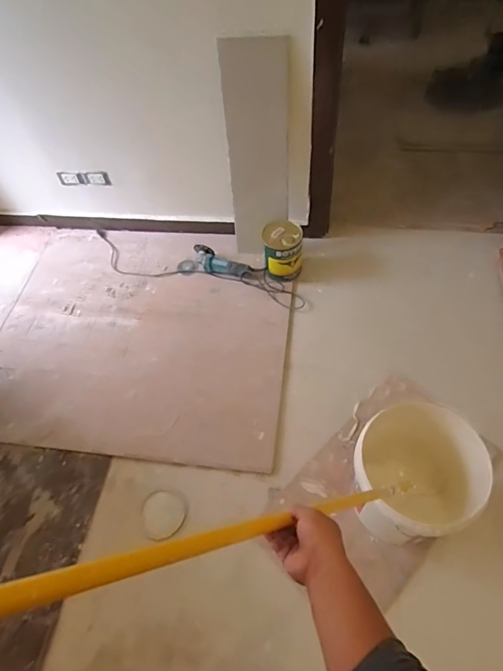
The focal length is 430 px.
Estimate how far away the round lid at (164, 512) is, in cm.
134.7
